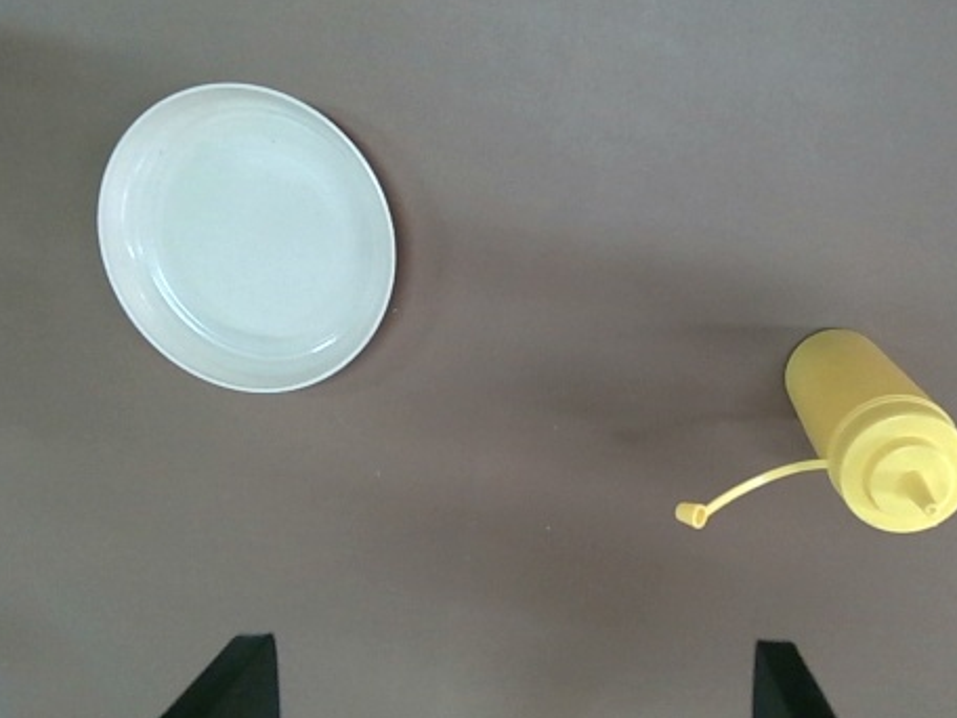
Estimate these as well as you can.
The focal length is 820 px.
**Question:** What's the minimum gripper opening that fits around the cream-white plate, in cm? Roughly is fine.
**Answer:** 20cm

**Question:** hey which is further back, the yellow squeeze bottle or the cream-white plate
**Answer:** the cream-white plate

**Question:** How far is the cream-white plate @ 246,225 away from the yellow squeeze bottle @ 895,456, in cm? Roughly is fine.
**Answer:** 42cm

